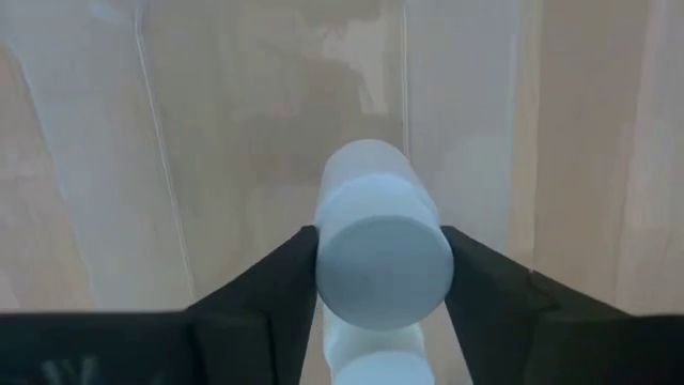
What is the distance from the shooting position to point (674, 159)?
18.4 cm

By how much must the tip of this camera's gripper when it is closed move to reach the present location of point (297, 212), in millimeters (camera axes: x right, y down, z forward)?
(-34, -7, 75)

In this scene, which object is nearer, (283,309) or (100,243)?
(283,309)

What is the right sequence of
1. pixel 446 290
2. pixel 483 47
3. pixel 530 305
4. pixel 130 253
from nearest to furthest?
pixel 530 305 → pixel 446 290 → pixel 483 47 → pixel 130 253

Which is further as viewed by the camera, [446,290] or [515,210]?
[515,210]

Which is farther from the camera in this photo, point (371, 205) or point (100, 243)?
point (100, 243)

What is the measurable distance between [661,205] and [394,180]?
18.2 centimetres

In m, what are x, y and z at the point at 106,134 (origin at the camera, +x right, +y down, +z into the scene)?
(-0.116, -0.028, 0.169)

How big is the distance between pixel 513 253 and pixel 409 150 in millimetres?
87

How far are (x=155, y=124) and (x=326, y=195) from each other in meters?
0.11

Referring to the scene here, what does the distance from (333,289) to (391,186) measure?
3.4cm

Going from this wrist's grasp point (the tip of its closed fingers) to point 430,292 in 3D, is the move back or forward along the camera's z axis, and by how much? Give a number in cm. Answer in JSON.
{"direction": "back", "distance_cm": 1.9}

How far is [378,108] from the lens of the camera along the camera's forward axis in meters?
0.17

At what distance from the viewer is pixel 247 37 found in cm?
16.0

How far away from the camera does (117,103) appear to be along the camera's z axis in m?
0.17

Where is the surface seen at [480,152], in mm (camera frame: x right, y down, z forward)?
(72, -20, 179)

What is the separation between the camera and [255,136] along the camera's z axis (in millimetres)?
173

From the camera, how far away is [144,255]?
18.7cm

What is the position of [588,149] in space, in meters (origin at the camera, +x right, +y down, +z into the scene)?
(0.130, -0.022, 0.181)

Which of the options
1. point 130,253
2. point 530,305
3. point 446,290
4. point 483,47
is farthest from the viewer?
point 130,253

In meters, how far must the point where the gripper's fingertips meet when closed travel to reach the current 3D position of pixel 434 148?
0.09

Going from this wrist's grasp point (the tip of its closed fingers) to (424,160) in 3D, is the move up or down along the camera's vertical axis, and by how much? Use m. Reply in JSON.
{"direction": "up", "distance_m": 0.034}

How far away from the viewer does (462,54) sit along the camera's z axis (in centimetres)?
16.5

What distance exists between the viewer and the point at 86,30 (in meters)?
0.16

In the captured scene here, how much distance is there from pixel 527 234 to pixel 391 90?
0.365 ft

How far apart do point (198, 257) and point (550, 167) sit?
19.6cm

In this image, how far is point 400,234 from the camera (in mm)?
86
